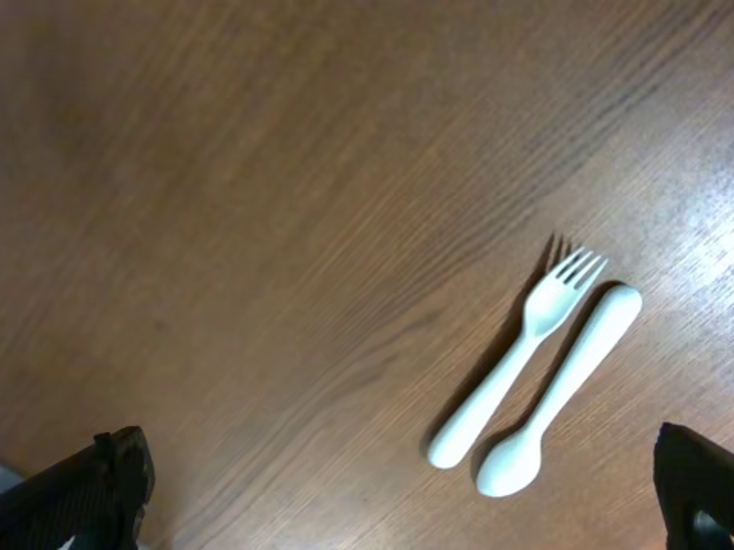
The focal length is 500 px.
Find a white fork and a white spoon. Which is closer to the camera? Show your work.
White fork: pixel (555, 295), depth ≈ 27.0 cm
White spoon: pixel (511, 466), depth ≈ 30.4 cm
Comparison: 27.0 < 30.4
Closer to the camera: white fork
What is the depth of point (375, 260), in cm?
27.0
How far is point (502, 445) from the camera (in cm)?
30.3
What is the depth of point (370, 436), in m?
0.31
